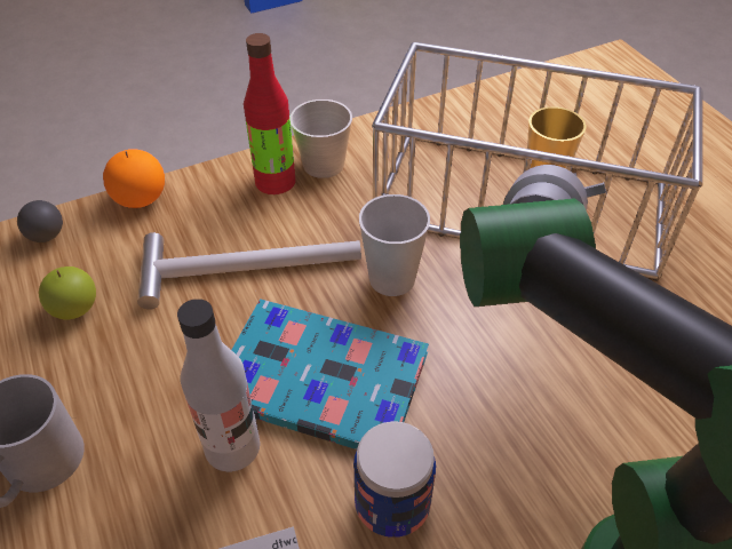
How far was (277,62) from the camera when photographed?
9.326 feet

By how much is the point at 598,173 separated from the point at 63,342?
77.3 centimetres

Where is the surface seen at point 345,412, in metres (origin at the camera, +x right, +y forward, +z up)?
(-0.022, 0.805, -0.151)

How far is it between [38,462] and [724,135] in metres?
1.061

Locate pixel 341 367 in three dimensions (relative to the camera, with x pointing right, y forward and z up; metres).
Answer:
(-0.028, 0.844, -0.107)

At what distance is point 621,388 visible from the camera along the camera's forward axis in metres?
0.846

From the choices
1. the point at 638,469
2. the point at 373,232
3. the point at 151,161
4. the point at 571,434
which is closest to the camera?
the point at 638,469

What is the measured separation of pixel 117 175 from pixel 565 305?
0.679 m

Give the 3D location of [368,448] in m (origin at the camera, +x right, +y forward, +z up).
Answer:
(0.003, 0.683, -0.162)

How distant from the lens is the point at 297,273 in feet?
3.161

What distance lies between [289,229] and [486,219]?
0.482 m

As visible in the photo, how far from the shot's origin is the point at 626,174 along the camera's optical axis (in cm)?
84.7

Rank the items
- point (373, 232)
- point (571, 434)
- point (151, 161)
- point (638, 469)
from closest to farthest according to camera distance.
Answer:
point (638, 469) < point (571, 434) < point (373, 232) < point (151, 161)

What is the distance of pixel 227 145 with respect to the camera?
250.3 cm

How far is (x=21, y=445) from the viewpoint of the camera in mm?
697

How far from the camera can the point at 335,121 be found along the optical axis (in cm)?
109.0

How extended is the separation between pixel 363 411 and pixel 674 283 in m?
0.447

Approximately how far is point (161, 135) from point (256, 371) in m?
1.892

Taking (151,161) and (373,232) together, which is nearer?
(373,232)

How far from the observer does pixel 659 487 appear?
0.555m

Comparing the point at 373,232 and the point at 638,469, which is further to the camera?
the point at 373,232

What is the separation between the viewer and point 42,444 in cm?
71.5
